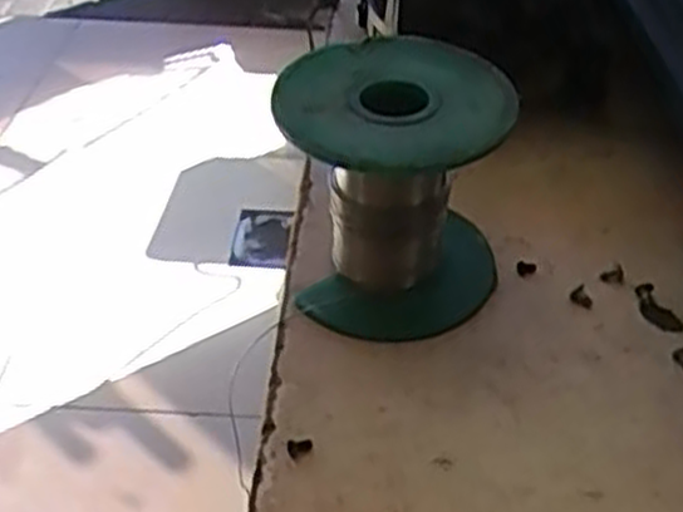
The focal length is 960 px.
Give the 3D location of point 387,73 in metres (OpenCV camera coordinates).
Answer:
(0.013, -0.053, 0.279)

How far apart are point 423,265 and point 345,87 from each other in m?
0.062

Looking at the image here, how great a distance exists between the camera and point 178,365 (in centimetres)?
122.7

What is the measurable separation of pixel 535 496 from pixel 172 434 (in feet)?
3.164

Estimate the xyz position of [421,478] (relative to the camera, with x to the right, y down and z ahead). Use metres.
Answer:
(0.021, 0.059, 0.251)

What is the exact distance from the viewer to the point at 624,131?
1.184 ft

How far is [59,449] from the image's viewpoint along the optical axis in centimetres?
113.0

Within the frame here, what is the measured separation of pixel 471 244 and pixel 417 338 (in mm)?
42

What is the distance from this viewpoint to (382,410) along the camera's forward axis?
268 millimetres

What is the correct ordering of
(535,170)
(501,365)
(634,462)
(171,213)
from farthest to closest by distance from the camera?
(171,213), (535,170), (501,365), (634,462)

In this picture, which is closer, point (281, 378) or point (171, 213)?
point (281, 378)

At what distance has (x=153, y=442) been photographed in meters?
1.156

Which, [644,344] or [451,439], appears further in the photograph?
[644,344]

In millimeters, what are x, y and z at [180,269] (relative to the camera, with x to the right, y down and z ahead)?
(-227, 19, 1357)

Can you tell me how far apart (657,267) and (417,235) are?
8.3 cm

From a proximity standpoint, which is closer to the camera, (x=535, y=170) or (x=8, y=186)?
(x=535, y=170)

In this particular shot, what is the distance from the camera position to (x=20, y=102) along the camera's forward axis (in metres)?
1.555

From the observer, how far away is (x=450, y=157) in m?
0.249

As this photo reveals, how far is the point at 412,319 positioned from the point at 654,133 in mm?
127

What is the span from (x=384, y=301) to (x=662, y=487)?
9.7 cm

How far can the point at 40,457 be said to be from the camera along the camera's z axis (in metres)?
1.120

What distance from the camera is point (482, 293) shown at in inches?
11.85

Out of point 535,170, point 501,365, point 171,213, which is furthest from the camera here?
point 171,213
